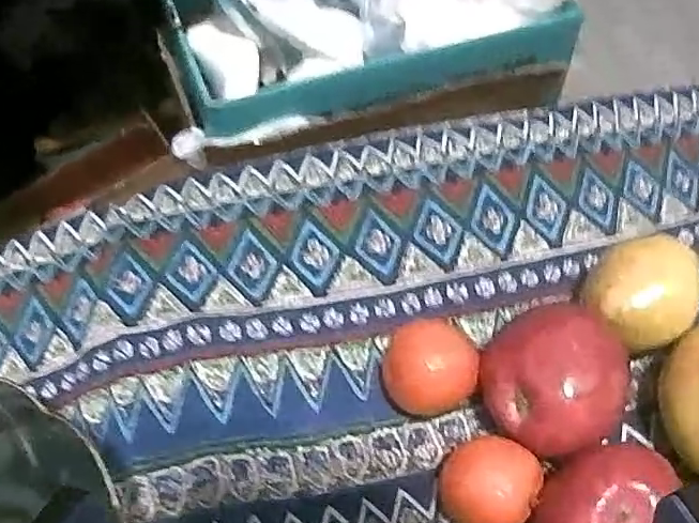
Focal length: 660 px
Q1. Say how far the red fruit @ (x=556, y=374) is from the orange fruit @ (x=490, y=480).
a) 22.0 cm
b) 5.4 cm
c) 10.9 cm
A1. b

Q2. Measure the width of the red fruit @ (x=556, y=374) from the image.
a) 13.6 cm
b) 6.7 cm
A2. b

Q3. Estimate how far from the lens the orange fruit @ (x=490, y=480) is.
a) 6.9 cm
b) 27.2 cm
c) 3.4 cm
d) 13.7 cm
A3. b

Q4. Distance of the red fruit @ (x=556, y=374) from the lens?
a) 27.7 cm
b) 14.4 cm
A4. a

